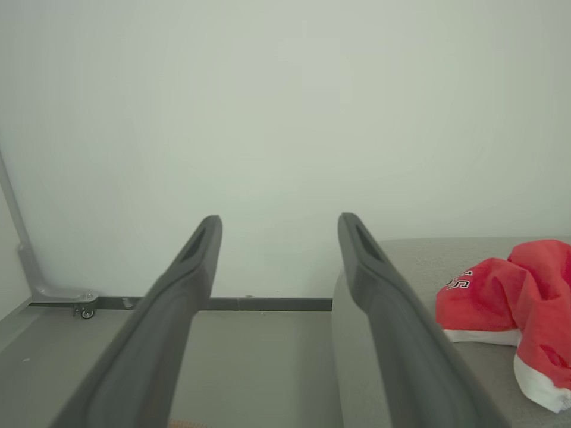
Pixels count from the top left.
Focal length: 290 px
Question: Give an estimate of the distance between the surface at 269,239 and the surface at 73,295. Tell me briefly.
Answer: Around 66.5 cm.

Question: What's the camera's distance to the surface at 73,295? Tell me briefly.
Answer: Estimated at 87.3 cm.

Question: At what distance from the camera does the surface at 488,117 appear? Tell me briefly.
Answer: Maybe 69.9 cm.

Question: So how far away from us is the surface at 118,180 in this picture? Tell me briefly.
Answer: Close to 78.9 cm.

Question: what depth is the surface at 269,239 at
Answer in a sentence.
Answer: That's 84.1 cm.

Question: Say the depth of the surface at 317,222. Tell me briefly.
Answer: 81.7 cm or so.

